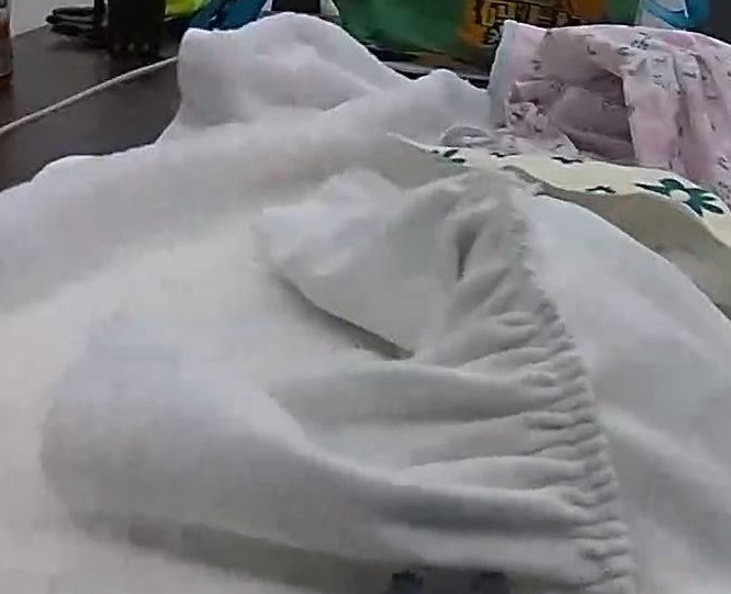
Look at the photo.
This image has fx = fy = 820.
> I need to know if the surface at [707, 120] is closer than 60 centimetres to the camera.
yes
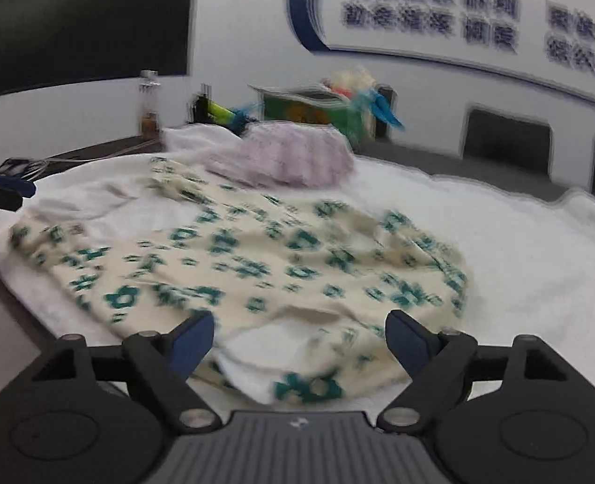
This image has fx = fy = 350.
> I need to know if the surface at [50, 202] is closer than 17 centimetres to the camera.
no
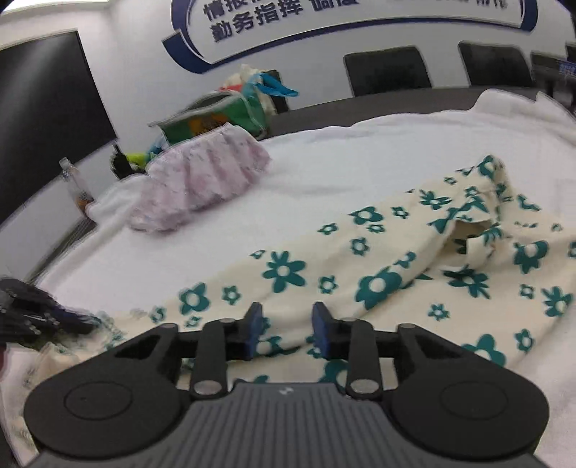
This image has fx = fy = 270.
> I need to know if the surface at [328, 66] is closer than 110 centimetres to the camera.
no
